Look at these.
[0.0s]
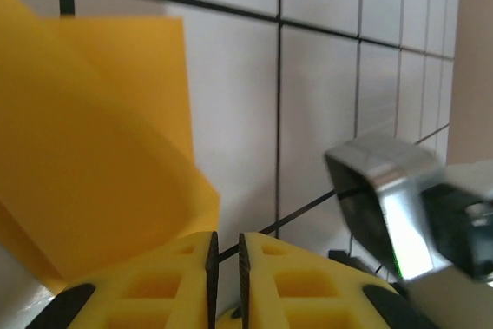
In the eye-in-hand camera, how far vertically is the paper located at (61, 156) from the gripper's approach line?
up 29mm
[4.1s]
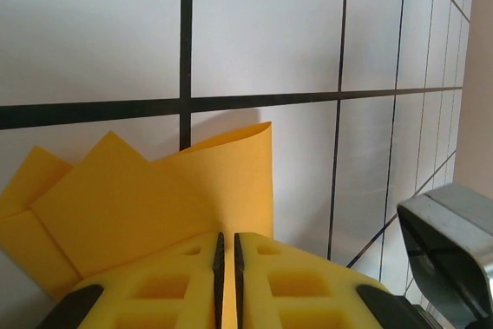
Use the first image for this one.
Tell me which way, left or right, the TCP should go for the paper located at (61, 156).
left
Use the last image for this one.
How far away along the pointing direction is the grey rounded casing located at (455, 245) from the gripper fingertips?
approximately 5mm
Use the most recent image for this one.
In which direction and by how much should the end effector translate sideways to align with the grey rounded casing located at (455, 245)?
right 67mm
